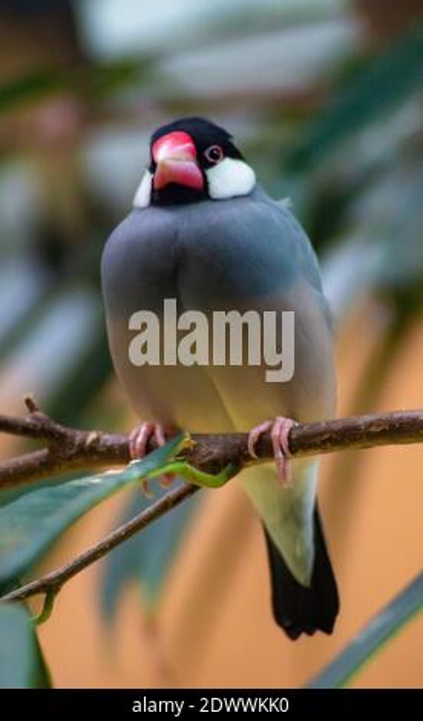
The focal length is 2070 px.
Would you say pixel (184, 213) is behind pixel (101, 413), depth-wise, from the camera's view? no
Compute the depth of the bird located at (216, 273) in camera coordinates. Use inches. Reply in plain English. Around 20.5 in.
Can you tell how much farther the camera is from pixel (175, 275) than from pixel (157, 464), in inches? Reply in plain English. About 3.0 in further away.
